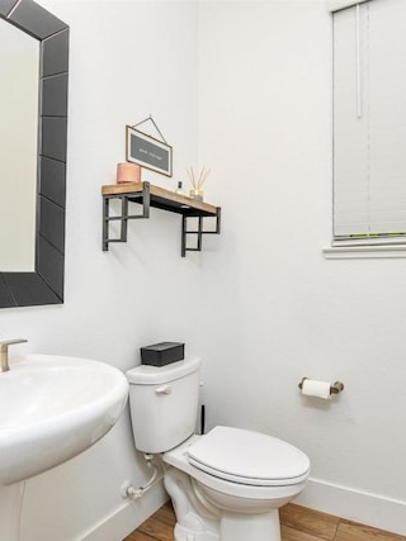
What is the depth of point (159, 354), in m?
1.56
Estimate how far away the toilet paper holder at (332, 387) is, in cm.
167.6
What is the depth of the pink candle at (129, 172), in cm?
144.1
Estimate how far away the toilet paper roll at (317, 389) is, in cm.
167.2
